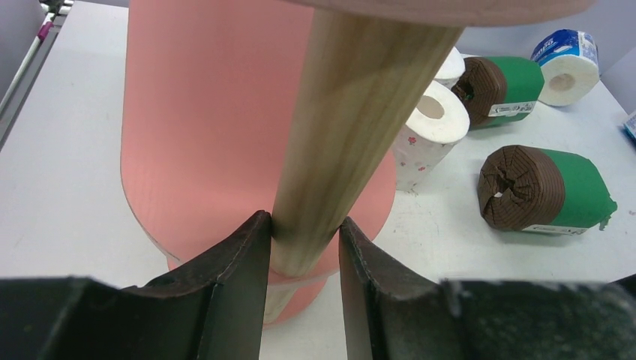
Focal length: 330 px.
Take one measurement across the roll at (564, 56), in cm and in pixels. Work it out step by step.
Real span: about 14.8 cm
Opposite edges: (559, 30), (573, 103)
Span in pixels = sqrt((573 - 559)^2 + (103 - 30)^2) = 74 px
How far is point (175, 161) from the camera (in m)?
0.199
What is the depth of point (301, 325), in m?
0.344
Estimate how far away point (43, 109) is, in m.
0.416
